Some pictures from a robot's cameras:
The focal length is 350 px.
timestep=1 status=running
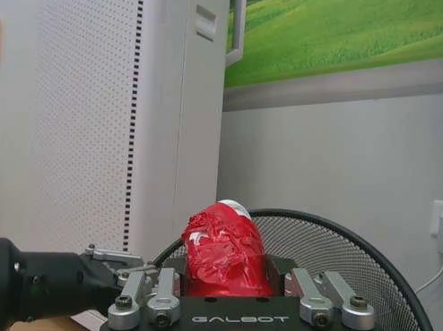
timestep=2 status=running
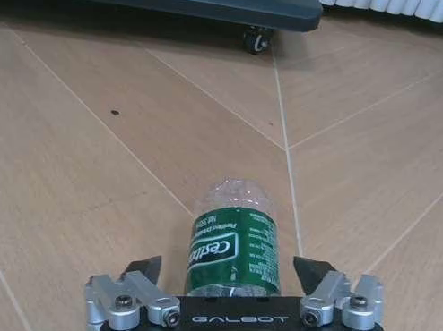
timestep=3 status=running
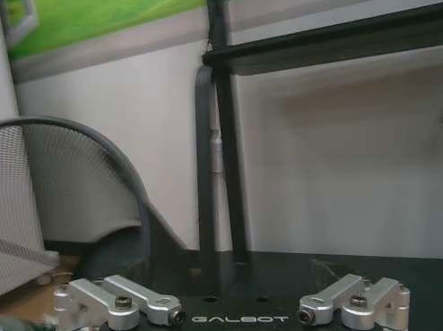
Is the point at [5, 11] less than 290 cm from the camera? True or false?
true
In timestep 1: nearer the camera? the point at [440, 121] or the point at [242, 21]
The point at [440, 121], it seems.
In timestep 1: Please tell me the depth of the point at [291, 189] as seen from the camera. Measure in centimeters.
The point at [291, 189] sits about 110.4 cm away.
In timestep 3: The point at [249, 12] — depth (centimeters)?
94.3 cm.
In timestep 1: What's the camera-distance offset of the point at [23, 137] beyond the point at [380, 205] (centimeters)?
26.7 cm.
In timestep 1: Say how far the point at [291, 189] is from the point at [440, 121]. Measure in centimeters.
Best guess: 43.4 cm.
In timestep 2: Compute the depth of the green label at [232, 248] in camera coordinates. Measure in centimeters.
Close to 20.7 cm.
